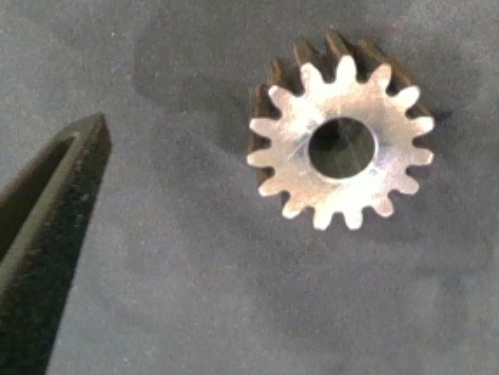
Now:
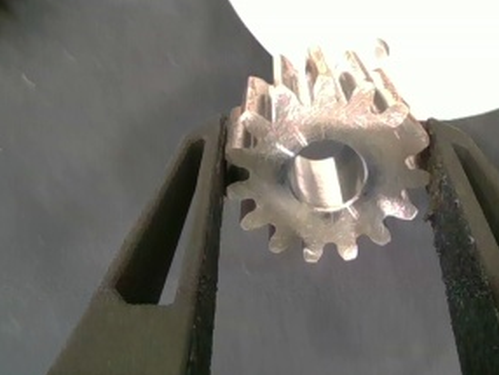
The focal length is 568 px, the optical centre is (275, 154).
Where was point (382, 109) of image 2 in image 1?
moved
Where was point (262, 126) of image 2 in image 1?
moved
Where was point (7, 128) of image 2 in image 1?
out of view
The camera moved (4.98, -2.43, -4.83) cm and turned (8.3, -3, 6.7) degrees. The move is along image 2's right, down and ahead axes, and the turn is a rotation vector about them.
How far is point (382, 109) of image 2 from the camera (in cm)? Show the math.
Same point in image 1: it moved, so can't triangulate
Depth by eye ~ 11.0 cm
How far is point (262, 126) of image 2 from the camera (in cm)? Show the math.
Same point in image 1: it moved, so can't triangulate
Depth by eye ~ 10.9 cm
